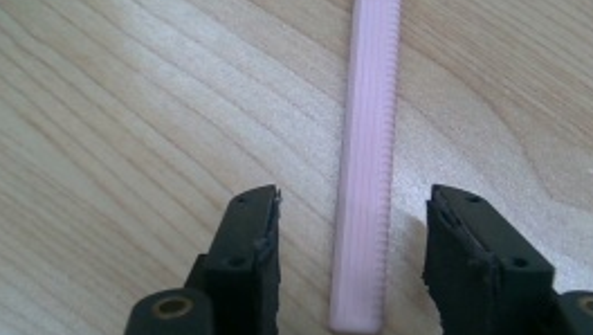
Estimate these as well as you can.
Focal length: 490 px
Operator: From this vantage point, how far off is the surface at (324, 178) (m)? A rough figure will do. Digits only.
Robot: 0.13
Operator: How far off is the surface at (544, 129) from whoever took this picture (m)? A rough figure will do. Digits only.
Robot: 0.12
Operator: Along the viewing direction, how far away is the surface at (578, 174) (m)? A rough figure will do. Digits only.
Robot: 0.12
